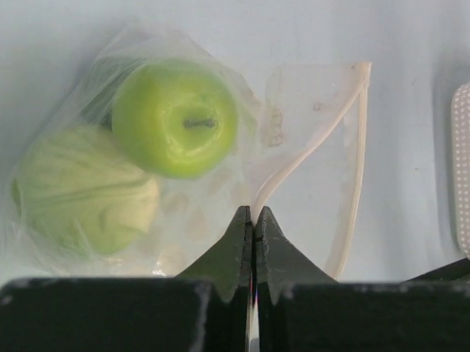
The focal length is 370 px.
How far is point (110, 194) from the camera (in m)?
0.267
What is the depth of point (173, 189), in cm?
34.3
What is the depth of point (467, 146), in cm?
59.0
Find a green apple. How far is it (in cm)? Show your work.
Position in the image: (174, 108)
Edge pixels: (112, 118), (237, 118)
Size in the image = 237 − 112 = 125 px
Physical size ≈ 9.2 cm
Distance = focal length × physical size / size in the image = 370 × 9.2 / 125 = 27.2 cm
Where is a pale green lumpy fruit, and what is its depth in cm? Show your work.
Position in the image: (79, 192)
Edge pixels: (35, 144), (130, 243)
Size in the image = √((130 − 35)² + (243 − 144)²) = 137 px
Physical size ≈ 10.1 cm
Distance = focal length × physical size / size in the image = 370 × 10.1 / 137 = 27.3 cm
